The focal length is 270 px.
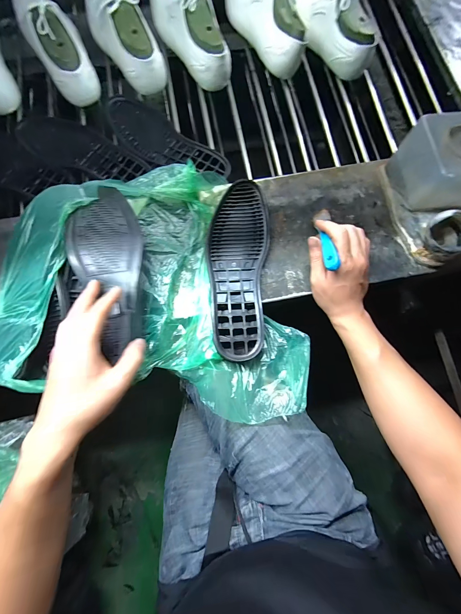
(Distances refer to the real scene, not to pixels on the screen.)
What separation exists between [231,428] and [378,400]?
0.220 m

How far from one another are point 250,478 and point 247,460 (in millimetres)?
30

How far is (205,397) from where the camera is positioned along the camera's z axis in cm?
39.9

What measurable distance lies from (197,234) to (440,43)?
0.701 meters

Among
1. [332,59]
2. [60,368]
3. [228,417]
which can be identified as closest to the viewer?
[60,368]

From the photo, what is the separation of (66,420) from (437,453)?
420 mm

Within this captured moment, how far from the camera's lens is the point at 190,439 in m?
0.488

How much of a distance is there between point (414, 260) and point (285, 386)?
30.9 cm

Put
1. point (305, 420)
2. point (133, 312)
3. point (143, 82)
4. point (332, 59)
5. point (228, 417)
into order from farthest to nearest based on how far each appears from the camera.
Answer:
1. point (332, 59)
2. point (143, 82)
3. point (305, 420)
4. point (228, 417)
5. point (133, 312)

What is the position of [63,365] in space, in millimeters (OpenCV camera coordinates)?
(-178, 63, 287)

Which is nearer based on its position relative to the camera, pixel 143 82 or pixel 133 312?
pixel 133 312

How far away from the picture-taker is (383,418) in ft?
1.248

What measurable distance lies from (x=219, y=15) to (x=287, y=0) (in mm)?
189

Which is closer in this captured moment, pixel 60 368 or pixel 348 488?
pixel 60 368

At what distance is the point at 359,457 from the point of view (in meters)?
1.011

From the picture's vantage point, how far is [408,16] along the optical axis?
2.106ft

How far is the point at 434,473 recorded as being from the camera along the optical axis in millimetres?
318

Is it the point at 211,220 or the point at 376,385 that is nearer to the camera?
the point at 376,385

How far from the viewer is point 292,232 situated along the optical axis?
472mm

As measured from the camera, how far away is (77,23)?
0.631 m

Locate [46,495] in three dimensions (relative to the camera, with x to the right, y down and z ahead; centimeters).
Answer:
(-18.0, 18.5, 26.3)

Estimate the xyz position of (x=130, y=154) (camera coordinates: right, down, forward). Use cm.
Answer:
(-19.8, -30.1, 52.8)

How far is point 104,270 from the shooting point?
0.373 m
